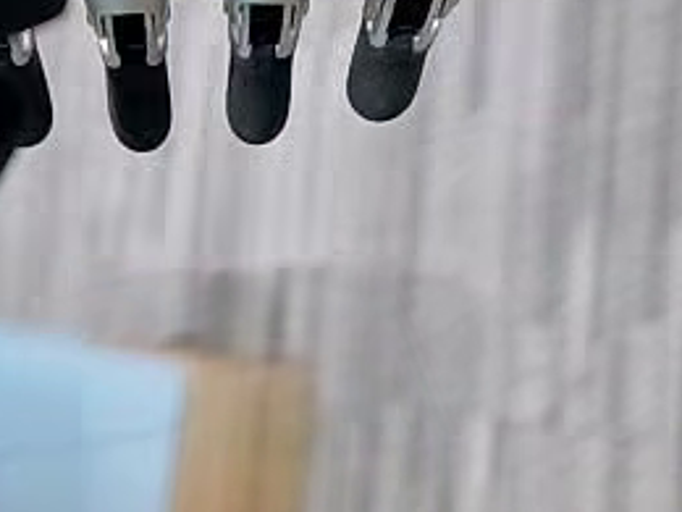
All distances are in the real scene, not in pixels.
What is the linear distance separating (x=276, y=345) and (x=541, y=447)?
1.079 feet

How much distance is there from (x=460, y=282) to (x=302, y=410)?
242 mm

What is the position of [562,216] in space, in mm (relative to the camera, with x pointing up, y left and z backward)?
(32, -176, -711)

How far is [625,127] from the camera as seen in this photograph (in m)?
0.678

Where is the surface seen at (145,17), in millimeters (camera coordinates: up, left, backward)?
(46, 37, -154)

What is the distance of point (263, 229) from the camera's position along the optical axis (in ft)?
3.161

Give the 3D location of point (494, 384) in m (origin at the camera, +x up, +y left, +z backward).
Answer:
(-0.112, -0.130, -0.751)

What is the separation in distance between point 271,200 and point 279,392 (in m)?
0.223

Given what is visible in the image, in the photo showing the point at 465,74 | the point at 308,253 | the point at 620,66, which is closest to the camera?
the point at 620,66

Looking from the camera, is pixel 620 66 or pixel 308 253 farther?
pixel 308 253

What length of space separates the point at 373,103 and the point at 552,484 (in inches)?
23.58

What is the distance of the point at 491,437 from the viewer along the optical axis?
0.750 meters

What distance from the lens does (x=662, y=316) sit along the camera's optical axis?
653 millimetres

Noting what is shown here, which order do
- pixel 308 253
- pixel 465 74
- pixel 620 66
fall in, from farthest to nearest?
pixel 308 253 → pixel 465 74 → pixel 620 66

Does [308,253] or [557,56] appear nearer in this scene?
[557,56]

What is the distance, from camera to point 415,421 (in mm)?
805

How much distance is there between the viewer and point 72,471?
0.733 meters

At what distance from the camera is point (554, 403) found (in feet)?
2.330

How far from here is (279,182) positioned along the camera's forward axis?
94.9 cm

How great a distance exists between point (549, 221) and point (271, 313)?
352 mm

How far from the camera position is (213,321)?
101.9cm

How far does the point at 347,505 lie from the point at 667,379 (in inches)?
13.80
